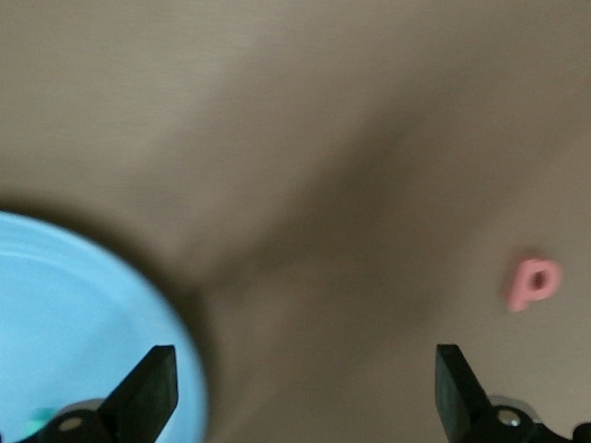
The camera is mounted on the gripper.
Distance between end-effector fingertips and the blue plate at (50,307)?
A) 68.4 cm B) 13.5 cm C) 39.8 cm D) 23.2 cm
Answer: B)
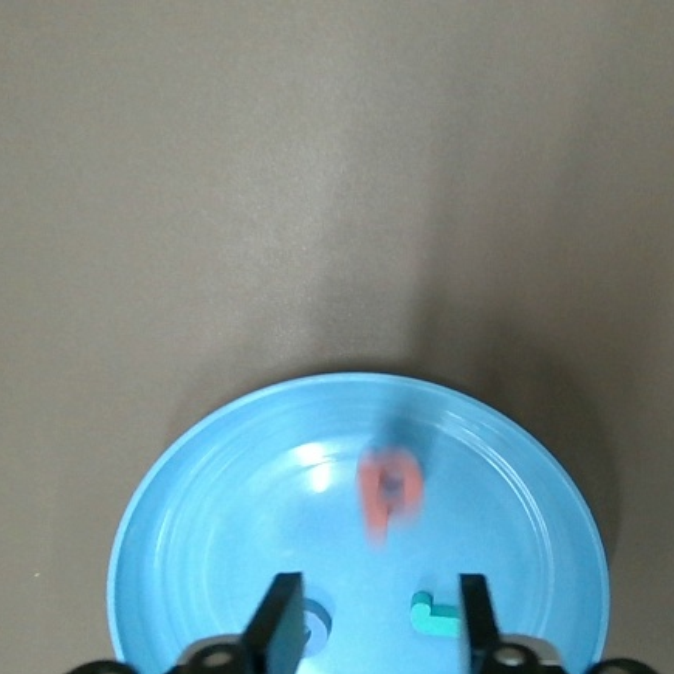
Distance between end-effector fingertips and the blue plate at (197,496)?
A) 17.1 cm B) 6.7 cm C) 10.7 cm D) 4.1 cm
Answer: C)
